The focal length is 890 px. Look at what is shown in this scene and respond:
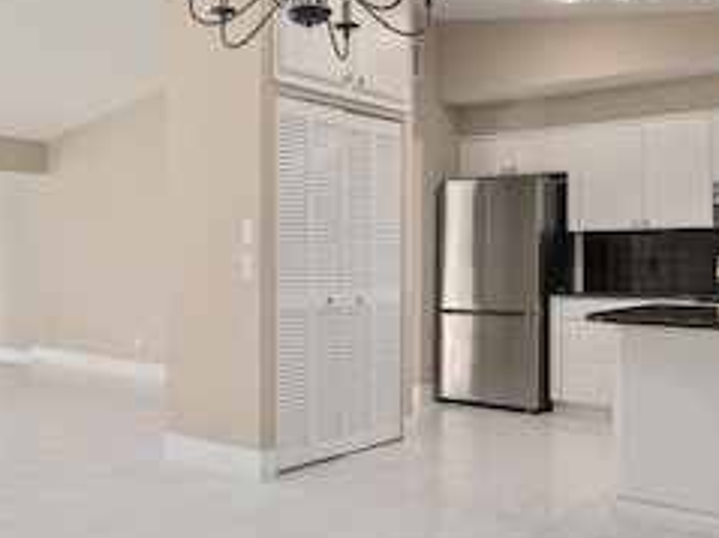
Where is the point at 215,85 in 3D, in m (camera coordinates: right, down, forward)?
(-0.78, -0.97, 4.60)

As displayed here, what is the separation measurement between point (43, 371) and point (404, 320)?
15.0ft

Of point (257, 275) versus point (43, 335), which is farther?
point (43, 335)

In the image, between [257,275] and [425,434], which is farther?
[425,434]

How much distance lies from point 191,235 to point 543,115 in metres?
3.39

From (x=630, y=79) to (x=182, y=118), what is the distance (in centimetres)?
336

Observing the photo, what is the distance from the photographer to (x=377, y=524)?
3.87 metres

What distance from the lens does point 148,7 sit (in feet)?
20.4

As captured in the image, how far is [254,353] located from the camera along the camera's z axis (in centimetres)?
450

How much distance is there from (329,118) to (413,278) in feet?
4.51

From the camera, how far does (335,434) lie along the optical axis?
4995 millimetres

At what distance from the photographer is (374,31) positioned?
206 inches

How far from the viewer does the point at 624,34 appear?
6.23m

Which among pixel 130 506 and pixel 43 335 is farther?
pixel 43 335

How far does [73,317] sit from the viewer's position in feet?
29.2

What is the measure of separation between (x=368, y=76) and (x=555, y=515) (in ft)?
8.49

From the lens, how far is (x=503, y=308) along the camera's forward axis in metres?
6.67

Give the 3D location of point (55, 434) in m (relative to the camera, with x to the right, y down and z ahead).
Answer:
(-1.98, 1.07, 5.55)

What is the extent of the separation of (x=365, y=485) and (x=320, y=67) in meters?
2.20

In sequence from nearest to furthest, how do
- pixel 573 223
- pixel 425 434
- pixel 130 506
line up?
pixel 130 506 < pixel 425 434 < pixel 573 223

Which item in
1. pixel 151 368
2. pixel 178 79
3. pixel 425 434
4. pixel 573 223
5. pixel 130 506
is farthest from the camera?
pixel 151 368

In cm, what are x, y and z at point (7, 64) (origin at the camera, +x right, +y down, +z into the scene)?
(-284, -165, 676)

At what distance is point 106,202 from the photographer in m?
8.57
